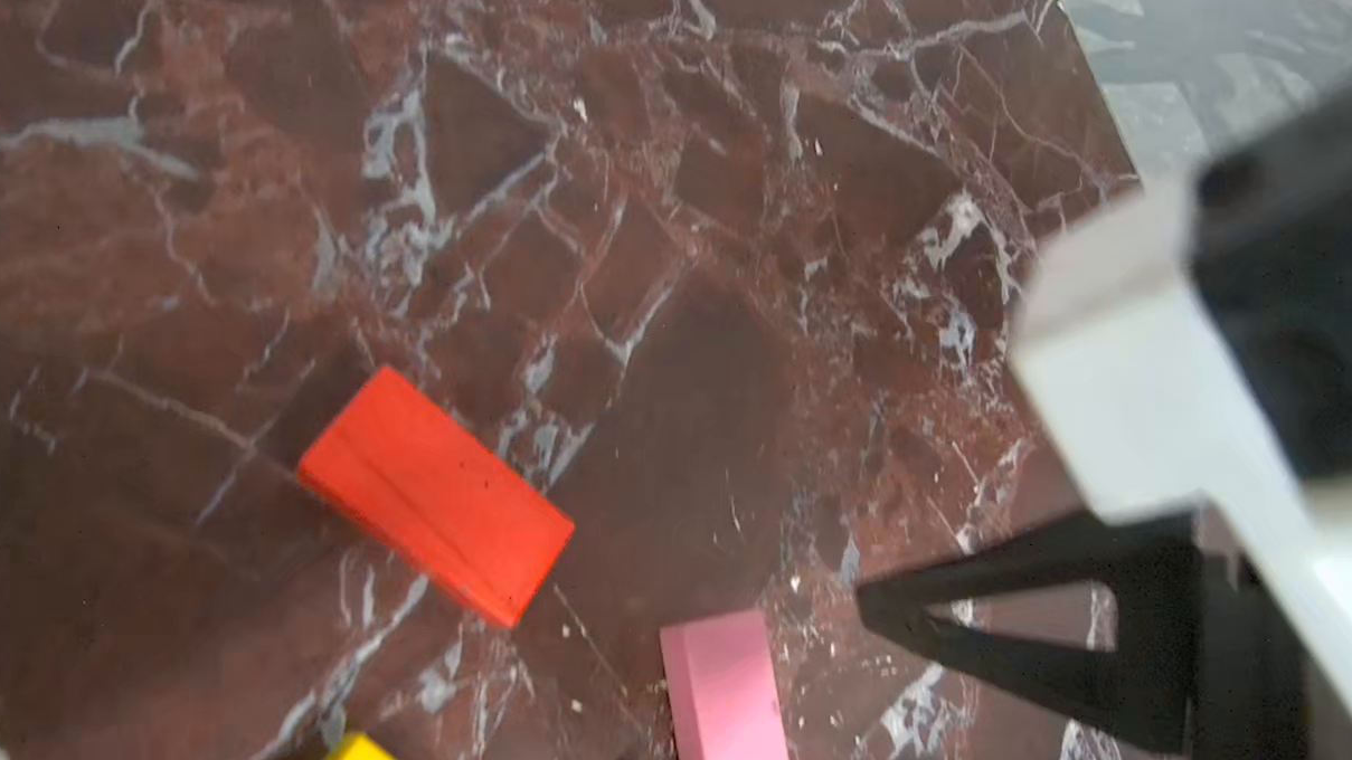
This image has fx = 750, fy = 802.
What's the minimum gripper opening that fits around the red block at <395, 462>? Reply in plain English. Just about 3 centimeters.
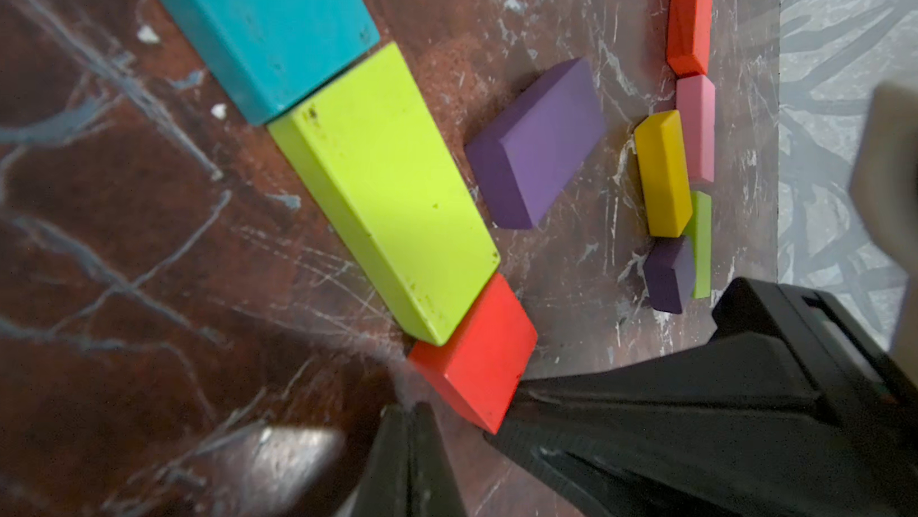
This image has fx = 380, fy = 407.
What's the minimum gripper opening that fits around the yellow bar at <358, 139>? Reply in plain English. Just about 3 centimeters.
